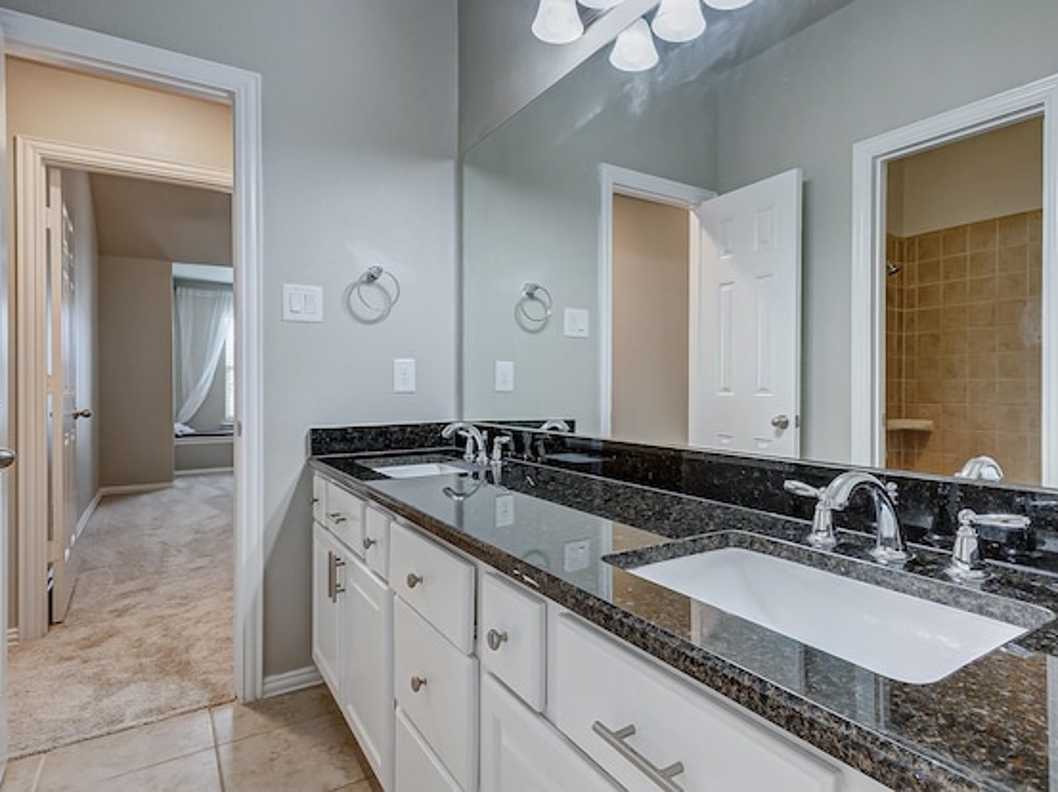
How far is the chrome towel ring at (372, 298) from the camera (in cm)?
225.6
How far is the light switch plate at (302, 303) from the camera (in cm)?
211.5
